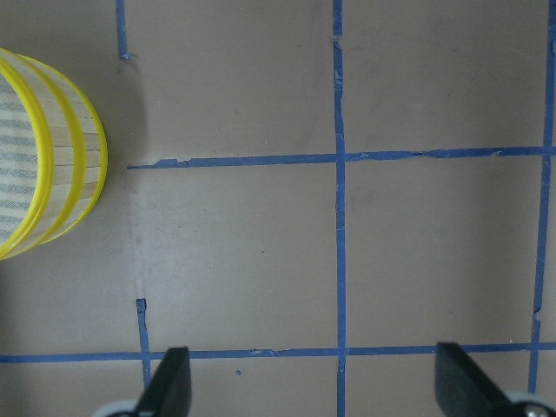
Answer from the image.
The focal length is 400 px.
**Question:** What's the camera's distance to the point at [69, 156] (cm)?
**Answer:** 39.0 centimeters

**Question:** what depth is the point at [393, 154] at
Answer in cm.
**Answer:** 46.1 centimeters

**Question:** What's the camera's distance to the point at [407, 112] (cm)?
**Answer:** 45.4 centimeters

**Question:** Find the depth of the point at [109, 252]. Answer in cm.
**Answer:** 48.8 centimeters

